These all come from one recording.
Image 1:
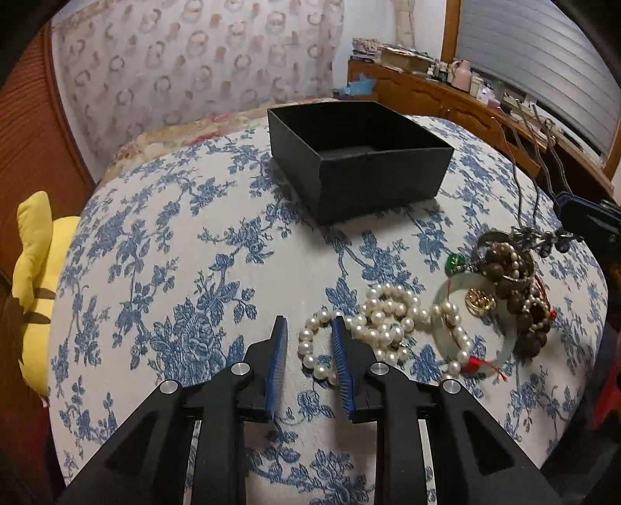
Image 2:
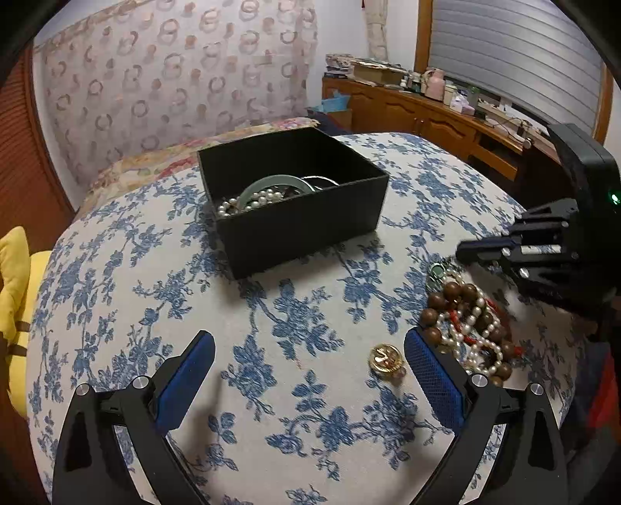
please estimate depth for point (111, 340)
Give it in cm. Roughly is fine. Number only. 13
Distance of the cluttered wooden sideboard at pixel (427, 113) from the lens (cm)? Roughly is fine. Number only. 110
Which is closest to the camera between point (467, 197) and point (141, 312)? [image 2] point (141, 312)
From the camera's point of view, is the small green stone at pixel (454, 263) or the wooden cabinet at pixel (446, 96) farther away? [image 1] wooden cabinet
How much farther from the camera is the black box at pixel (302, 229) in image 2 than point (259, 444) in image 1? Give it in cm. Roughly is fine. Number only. 7
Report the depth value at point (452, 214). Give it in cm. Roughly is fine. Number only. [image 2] 23
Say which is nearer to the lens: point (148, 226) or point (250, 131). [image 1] point (148, 226)
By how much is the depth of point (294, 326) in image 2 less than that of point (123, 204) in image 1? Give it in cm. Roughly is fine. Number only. 6
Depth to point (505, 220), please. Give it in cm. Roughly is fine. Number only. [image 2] 23
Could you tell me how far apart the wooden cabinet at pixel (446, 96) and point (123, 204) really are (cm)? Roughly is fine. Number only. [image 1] 165
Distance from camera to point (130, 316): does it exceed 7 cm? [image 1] yes
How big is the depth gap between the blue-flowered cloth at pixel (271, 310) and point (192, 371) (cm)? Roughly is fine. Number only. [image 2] 7
